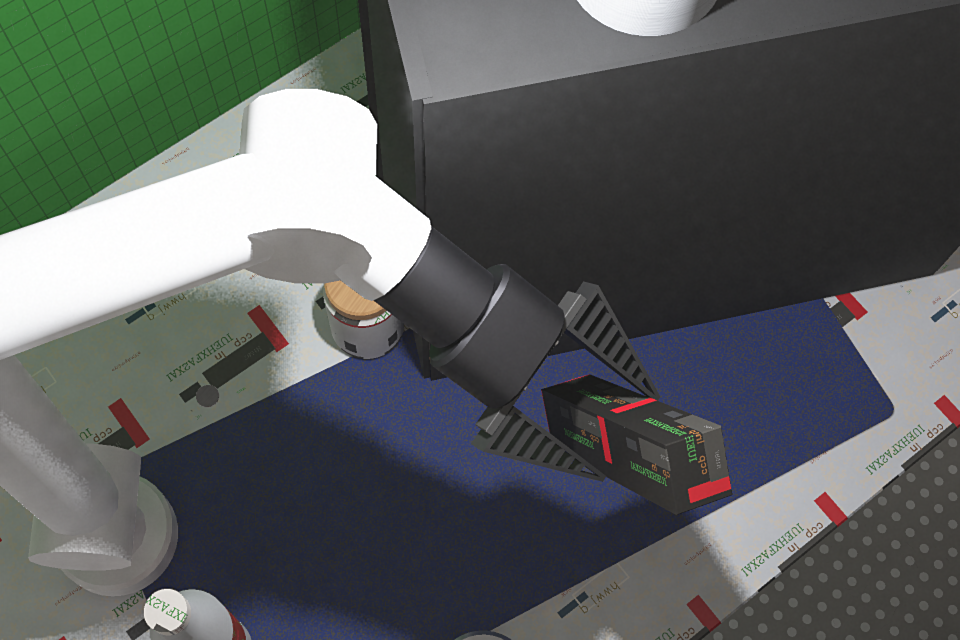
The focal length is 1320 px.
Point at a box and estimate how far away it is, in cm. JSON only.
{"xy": [640, 442], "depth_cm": 80.5}
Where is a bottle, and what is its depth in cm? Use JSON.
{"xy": [190, 617], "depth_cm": 93.8}
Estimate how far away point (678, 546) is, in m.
1.18
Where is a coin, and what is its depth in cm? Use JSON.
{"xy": [207, 396], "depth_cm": 122.1}
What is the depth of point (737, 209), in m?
1.01
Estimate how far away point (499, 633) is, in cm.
112.0
